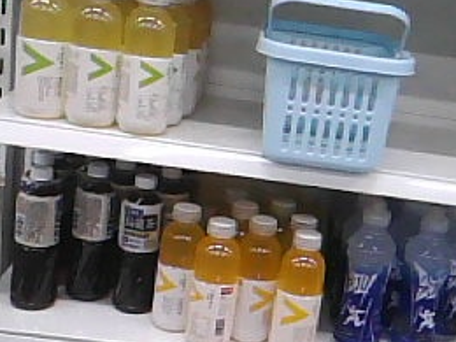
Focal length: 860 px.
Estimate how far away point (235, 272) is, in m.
1.196
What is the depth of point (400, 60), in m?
1.119
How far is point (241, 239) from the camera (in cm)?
124.5
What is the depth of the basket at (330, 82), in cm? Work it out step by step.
Physical span ≈ 16.5 cm
Endpoints: (266, 74), (398, 92)
Apparent span = √((398 - 266)² + (92 - 74)²) = 133 px
Depth = focal length × physical span / apparent span = 860 × 16.5 / 133 = 106.7 cm
